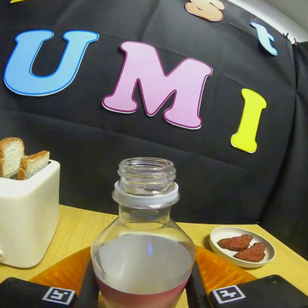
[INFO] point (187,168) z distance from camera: 65.8 centimetres
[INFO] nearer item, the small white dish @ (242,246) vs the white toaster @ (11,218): the white toaster
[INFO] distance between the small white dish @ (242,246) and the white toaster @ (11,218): 50.3 centimetres
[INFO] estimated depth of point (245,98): 71.2 centimetres
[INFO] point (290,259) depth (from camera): 34.7 centimetres
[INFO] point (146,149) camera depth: 60.0 centimetres
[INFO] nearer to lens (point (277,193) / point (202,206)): point (202,206)
